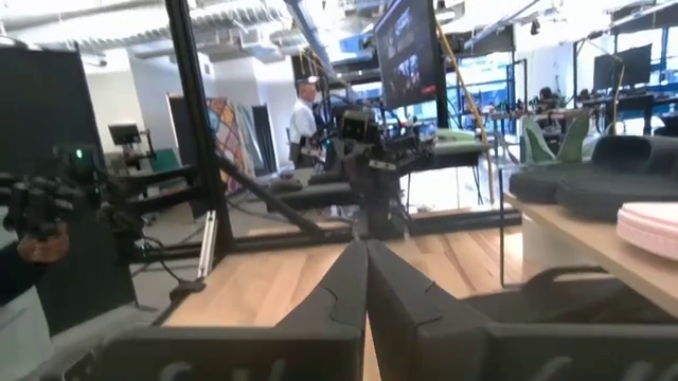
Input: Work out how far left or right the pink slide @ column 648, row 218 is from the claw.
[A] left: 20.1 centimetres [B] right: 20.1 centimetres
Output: B
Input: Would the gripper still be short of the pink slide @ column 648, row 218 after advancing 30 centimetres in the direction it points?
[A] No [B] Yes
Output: A
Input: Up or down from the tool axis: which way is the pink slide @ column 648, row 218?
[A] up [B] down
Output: B
